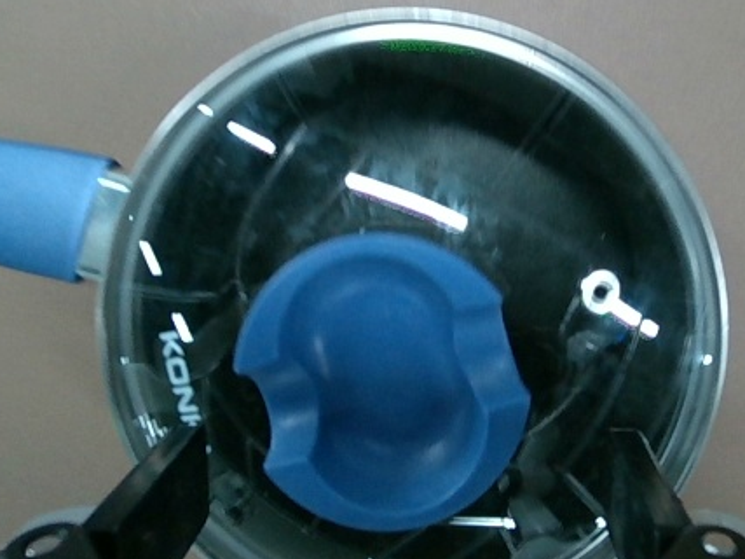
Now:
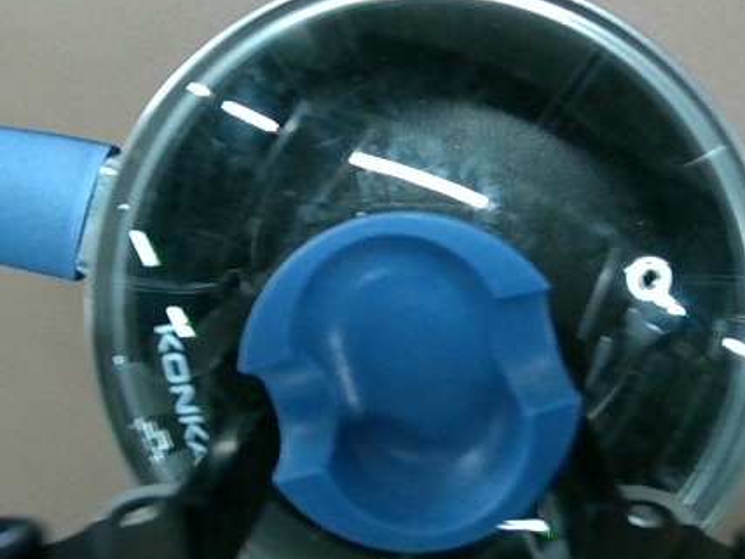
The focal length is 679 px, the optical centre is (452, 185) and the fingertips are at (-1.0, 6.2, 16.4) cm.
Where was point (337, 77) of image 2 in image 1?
[334, 102]
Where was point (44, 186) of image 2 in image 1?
[48, 195]
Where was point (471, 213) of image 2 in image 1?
[443, 232]
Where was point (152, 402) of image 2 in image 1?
[156, 401]
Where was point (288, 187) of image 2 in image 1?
[281, 210]
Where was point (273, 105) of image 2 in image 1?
[270, 132]
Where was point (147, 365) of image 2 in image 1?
[151, 367]
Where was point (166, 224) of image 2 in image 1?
[171, 240]
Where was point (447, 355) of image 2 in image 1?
[417, 358]
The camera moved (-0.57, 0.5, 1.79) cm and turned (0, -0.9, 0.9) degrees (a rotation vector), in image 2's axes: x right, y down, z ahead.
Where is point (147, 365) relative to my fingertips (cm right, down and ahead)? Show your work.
In image 1: (151, 367)
Lens distortion: small, but the parallax is too slight for a reliable depth
Depth by eye ≈ 16.6 cm
Right of the camera = (x - centre x) × depth / focal length = (147 - 452) × 16.6 / 679 = -7.5 cm
Down from the camera = (y - centre y) × depth / focal length = (365 - 185) × 16.6 / 679 = 4.4 cm
From the fingertips = (right, down, depth) - fingertips = (-7.5, 4.4, 16.6) - (-1.0, 6.2, 16.4) = (-6.5, -1.8, 0.2) cm
Between the fingers? no
